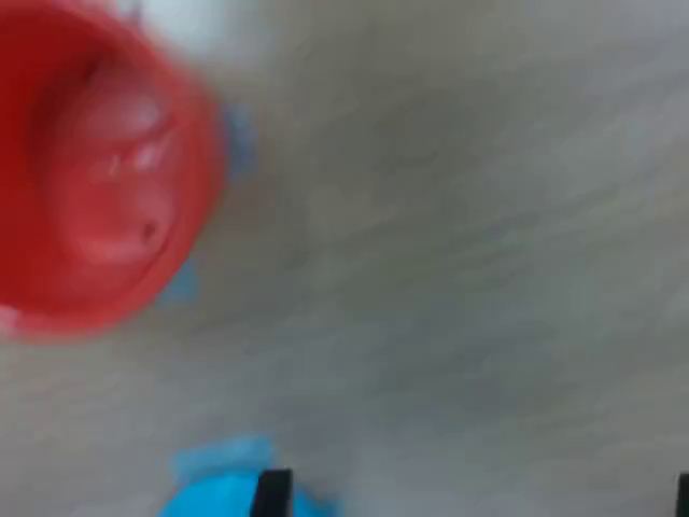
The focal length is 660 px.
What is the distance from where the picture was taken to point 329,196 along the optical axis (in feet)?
0.86

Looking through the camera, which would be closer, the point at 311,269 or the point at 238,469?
the point at 311,269

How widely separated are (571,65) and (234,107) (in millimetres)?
129

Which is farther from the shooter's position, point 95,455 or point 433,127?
point 95,455

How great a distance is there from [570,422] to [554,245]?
3.08 inches

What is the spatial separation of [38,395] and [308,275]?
13.0cm

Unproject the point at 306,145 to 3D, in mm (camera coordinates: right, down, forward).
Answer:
(-15, -45, 259)

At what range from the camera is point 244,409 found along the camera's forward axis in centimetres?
28.7

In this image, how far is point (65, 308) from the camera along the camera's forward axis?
214mm

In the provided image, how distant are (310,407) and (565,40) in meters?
0.18

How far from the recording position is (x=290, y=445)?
11.42 inches

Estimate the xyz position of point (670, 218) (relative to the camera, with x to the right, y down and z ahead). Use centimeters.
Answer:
(12.8, -1.7, 26.1)

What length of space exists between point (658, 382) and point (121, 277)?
0.728 feet

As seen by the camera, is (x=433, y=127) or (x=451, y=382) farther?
(x=451, y=382)

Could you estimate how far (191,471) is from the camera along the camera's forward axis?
0.29 m

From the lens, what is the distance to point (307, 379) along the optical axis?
28.2 cm

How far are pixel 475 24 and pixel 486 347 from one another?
128 mm

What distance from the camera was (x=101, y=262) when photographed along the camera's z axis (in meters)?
0.26

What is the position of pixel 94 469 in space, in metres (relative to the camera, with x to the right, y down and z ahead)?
(-0.111, 0.093, 0.296)

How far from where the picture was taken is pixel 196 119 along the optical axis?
0.19 metres

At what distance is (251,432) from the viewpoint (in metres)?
0.29
